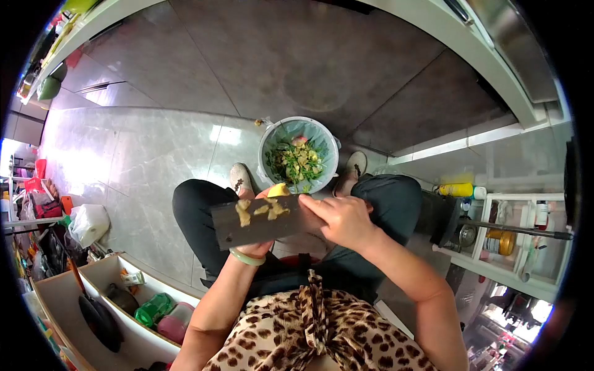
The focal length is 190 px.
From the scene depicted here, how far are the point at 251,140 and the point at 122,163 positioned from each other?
35.44 inches

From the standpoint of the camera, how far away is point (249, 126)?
86.5 centimetres

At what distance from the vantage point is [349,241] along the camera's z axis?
29.1 cm

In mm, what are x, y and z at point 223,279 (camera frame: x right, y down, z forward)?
(-120, 174, 303)

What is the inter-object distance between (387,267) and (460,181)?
0.847 metres

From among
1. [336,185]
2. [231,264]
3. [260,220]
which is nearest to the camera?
[260,220]

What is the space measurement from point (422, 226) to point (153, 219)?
153.6 centimetres

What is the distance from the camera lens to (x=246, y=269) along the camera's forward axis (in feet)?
1.070

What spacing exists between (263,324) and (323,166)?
1.877 feet

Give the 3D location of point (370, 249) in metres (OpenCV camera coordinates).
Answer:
(0.138, 0.111, 0.290)

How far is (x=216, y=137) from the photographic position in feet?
2.845

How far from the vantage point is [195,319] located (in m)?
0.262

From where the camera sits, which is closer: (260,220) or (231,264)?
(260,220)

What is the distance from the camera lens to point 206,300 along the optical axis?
0.933 feet

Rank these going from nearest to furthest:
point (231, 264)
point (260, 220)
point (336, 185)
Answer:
point (260, 220)
point (231, 264)
point (336, 185)

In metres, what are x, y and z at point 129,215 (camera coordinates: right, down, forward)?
(-0.978, 0.190, 0.843)

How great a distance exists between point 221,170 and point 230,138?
0.162 m

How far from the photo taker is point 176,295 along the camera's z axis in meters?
0.778

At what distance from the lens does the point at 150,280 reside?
76.0 cm

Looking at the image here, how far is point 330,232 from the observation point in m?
0.299

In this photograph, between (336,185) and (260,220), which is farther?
(336,185)

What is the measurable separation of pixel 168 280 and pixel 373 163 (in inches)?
48.10
